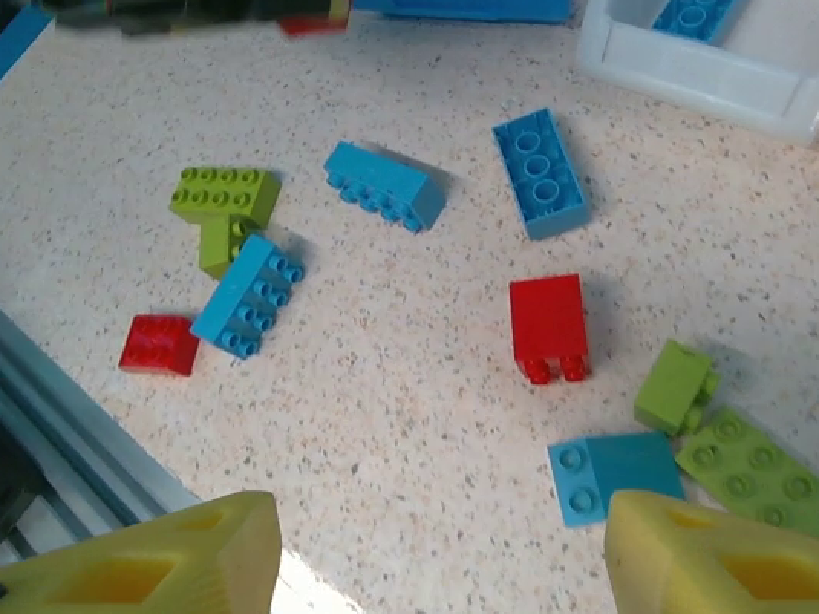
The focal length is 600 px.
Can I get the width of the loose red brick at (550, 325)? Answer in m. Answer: Close to 0.032 metres.
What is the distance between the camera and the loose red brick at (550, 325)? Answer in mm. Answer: Maybe 262 millimetres.
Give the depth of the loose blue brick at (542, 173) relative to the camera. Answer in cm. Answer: 30.2 centimetres, roughly.
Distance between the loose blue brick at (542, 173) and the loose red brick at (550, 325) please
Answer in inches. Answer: 3.3 inches or so.
